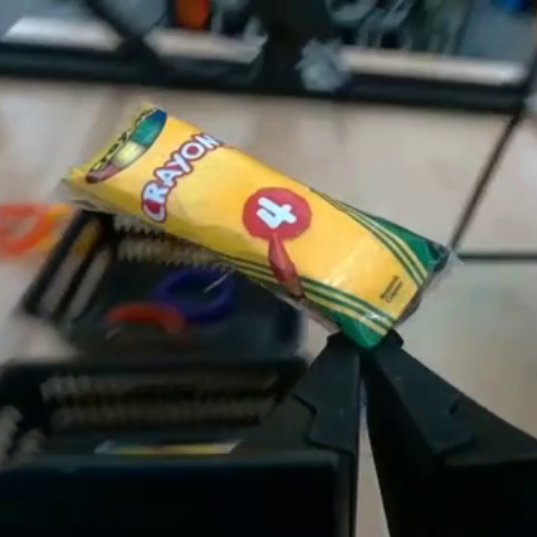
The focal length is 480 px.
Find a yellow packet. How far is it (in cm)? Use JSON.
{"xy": [343, 261], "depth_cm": 10.1}
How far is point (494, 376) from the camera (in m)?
0.330
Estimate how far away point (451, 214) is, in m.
0.459
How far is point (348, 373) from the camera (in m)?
0.083
